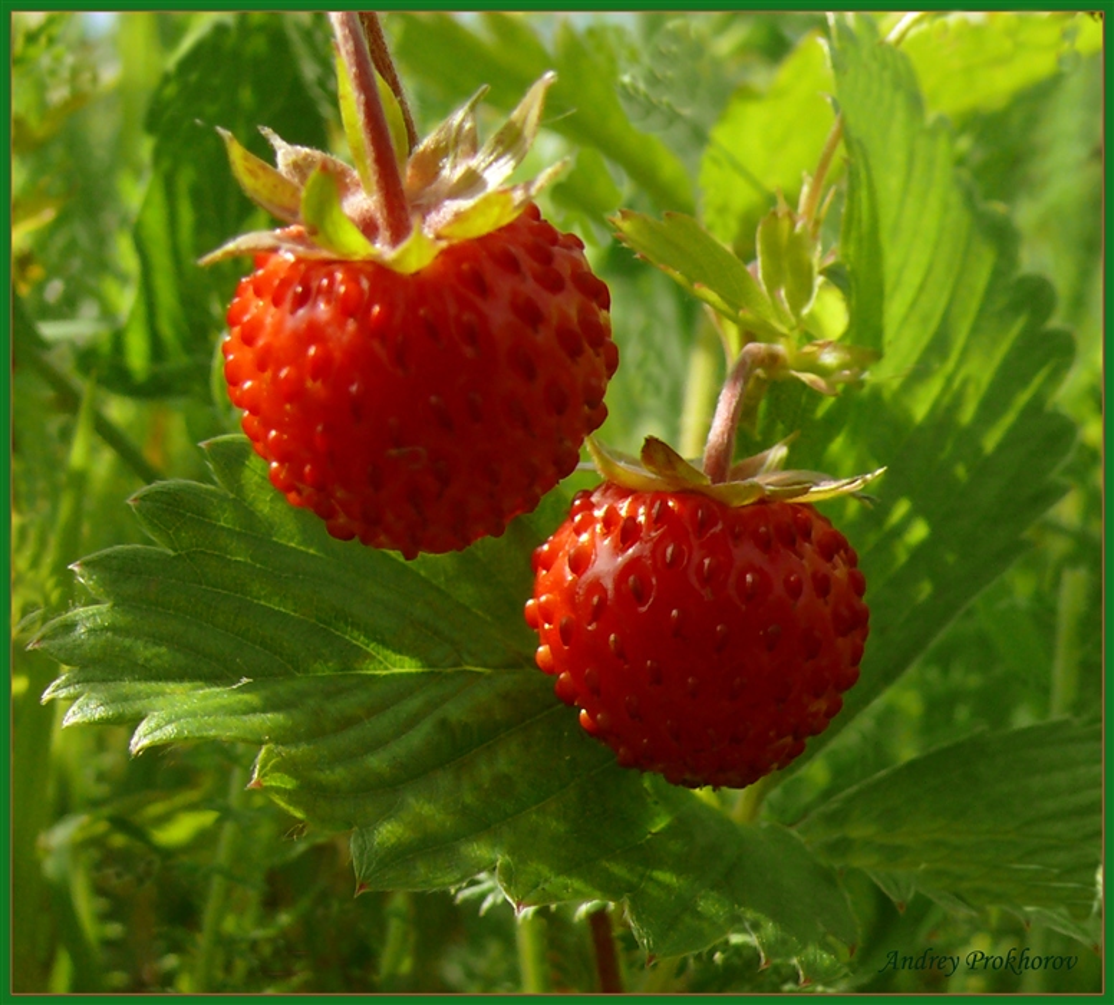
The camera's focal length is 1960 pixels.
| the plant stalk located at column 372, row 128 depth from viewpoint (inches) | 3 |
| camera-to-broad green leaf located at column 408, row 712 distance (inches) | 3 |
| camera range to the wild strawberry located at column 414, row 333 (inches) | 3 |
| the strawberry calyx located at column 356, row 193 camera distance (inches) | 3 |
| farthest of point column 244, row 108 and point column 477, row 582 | point column 244, row 108 |
